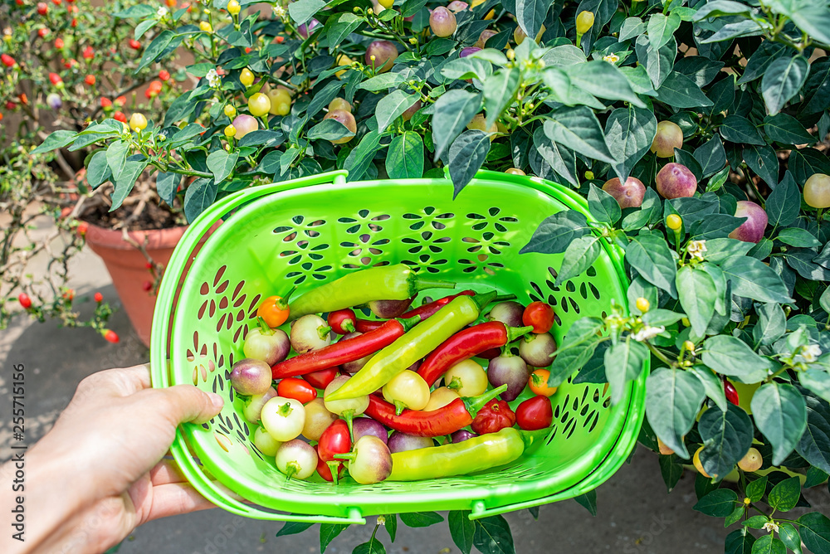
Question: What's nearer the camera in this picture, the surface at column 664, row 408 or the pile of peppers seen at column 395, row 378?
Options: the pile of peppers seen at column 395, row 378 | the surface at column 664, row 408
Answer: the surface at column 664, row 408

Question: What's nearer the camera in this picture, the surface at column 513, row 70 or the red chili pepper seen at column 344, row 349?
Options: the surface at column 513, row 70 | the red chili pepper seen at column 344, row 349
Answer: the surface at column 513, row 70

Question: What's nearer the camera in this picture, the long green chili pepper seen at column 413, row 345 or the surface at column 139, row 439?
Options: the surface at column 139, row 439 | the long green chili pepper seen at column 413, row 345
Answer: the surface at column 139, row 439

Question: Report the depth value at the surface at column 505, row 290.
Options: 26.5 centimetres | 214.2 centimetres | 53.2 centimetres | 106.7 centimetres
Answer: 53.2 centimetres

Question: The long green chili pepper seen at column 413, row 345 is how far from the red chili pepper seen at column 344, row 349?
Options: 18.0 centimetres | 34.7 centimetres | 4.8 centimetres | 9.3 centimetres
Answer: 4.8 centimetres

